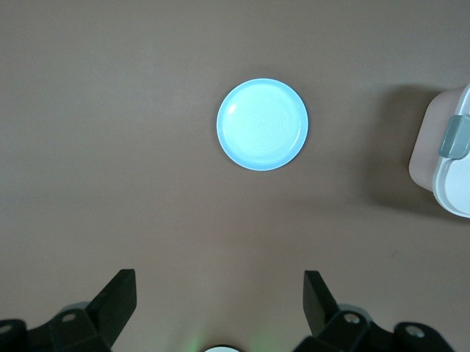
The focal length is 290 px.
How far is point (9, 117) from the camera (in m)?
0.631
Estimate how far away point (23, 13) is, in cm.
58.6
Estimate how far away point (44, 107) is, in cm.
62.2
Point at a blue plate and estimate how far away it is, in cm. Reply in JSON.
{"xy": [261, 117], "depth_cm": 58.9}
